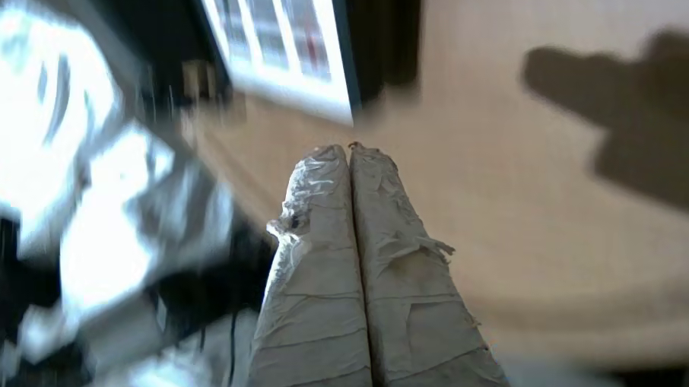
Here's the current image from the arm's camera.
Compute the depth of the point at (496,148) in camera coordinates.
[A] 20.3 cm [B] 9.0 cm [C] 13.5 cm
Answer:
A
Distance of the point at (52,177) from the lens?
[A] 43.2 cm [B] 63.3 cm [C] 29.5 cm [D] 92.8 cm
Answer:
B
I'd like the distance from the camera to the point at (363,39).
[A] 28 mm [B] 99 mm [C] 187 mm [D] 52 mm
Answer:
C
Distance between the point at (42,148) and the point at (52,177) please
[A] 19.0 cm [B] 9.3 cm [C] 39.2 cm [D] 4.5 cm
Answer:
D
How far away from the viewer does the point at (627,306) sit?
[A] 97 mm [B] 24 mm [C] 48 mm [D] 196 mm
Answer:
D
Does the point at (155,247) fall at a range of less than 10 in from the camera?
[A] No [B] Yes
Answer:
A
